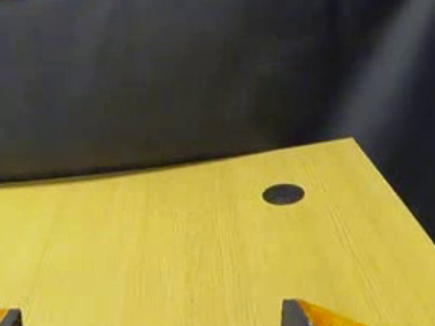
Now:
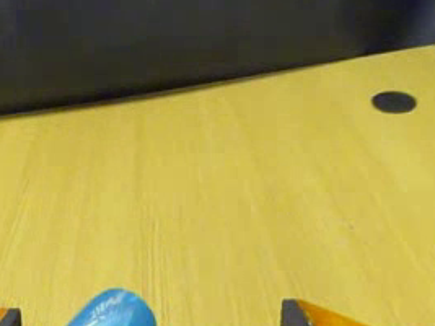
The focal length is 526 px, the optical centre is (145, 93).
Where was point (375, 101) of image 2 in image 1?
[266, 193]
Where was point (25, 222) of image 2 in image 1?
out of view
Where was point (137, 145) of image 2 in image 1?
[50, 222]
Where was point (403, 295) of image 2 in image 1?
out of view
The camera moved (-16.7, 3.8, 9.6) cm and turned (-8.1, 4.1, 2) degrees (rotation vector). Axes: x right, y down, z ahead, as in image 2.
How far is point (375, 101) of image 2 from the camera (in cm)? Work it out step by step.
In image 1: (266, 193)
Lens distortion: too large to triangulate
Estimated depth ≈ 60.2 cm
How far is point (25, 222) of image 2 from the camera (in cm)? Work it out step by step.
In image 1: out of view, so can't triangulate
Estimated depth ≈ 50.7 cm
